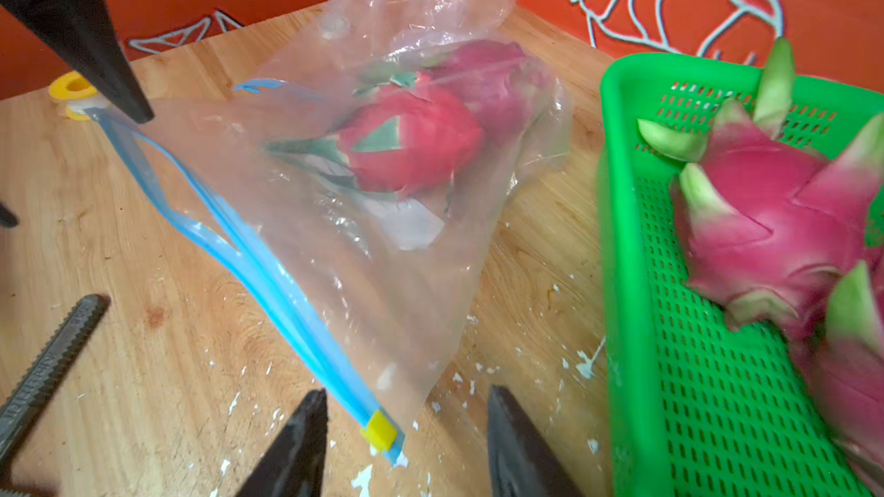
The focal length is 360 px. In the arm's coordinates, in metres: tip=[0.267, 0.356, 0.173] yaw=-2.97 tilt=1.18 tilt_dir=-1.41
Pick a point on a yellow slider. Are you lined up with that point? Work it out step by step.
Yellow slider: at (379, 429)
Going straight down, the gripper lands at: (405, 479)
Offset right in the image ≈ -0.012 m
Offset up in the image ≈ 0.010 m
Image right, in the arm's axes = (cos(yaw), sin(yaw)) = (cos(-2.97), sin(-2.97)) = (-0.985, -0.171)
Image up, in the arm's axes = (-sin(yaw), cos(yaw)) = (0.171, -0.985)
Move = offset right * image right + offset up * image up = -0.012 * (-0.985, -0.171) + 0.010 * (0.171, -0.985) = (0.014, -0.008) m
New position = tip + move = (0.267, 0.356) + (0.014, -0.008) = (0.281, 0.348) m
Length of the move = sqrt(0.014^2 + (-0.008)^2) = 0.016 m
Lined up (within 0.02 m)? 0.016 < 0.02, so yes
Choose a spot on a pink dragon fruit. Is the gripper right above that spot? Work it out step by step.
Pink dragon fruit: at (411, 142)
Going straight down, the gripper lands at: (405, 479)
Offset right in the image ≈ 0.002 m
Offset up in the image ≈ 0.189 m
Image right, in the arm's axes = (cos(yaw), sin(yaw)) = (cos(-2.97), sin(-2.97)) = (-0.985, -0.171)
Image up, in the arm's axes = (-sin(yaw), cos(yaw)) = (0.171, -0.985)
Move = offset right * image right + offset up * image up = 0.002 * (-0.985, -0.171) + 0.189 * (0.171, -0.985) = (0.030, -0.187) m
New position = tip + move = (0.267, 0.356) + (0.030, -0.187) = (0.297, 0.169) m
Length of the move = sqrt(0.030^2 + (-0.187)^2) = 0.189 m
Lined up (within 0.02 m)? 0.189 >= 0.02, so no
